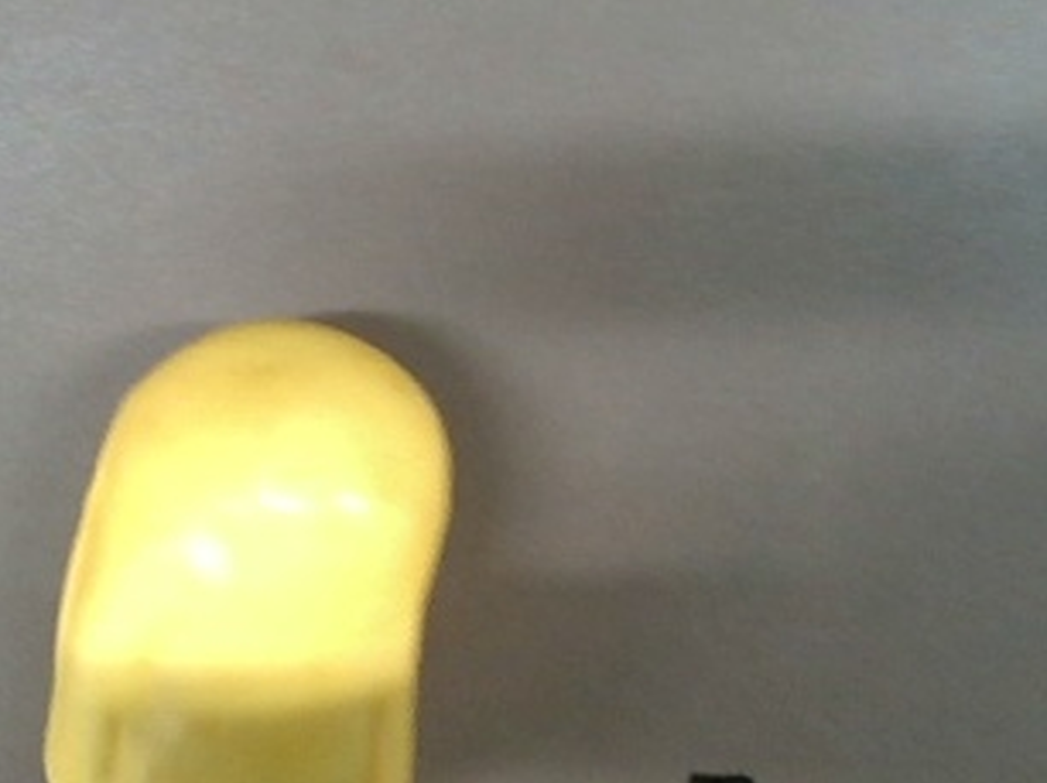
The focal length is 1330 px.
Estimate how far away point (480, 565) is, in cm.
22.9
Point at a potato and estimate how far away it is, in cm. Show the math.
Location: (258, 606)
Edges: (63, 594), (422, 644)
Apparent size = sqrt((422 - 63)^2 + (644 - 594)^2) = 362 px
Physical size ≈ 5.4 cm
Distance from the camera = focal length * physical size / apparent size = 1330 * 5.4 / 362 = 19.8 cm
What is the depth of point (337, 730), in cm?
18.9
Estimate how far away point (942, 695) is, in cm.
22.9
